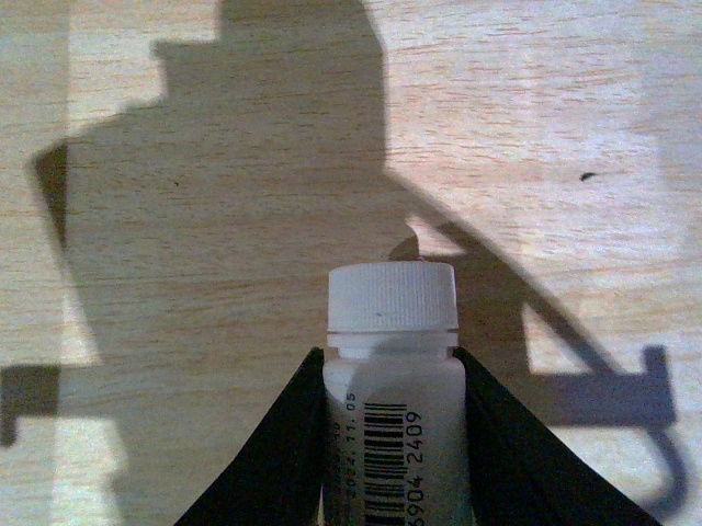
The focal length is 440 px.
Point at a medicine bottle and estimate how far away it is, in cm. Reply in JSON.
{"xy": [394, 423], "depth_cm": 7.8}
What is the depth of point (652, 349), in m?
0.11
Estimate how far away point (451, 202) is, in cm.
11.4
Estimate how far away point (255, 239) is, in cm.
11.7
